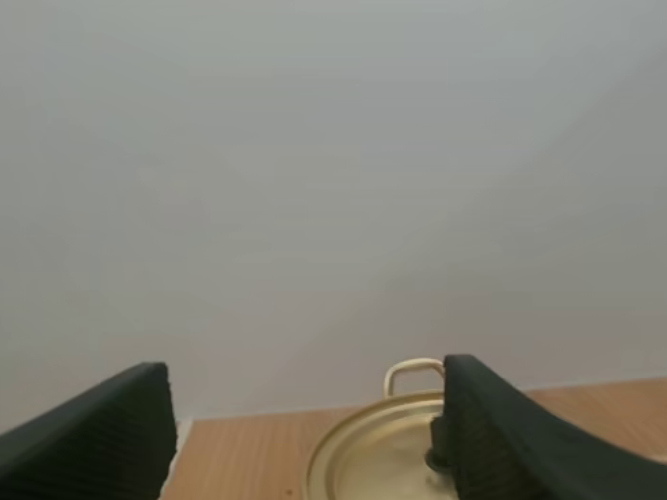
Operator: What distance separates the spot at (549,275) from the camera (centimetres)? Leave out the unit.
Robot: 47.7
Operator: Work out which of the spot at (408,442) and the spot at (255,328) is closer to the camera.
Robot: spot at (408,442)
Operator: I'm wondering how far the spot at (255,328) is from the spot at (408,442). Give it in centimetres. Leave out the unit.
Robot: 21.4
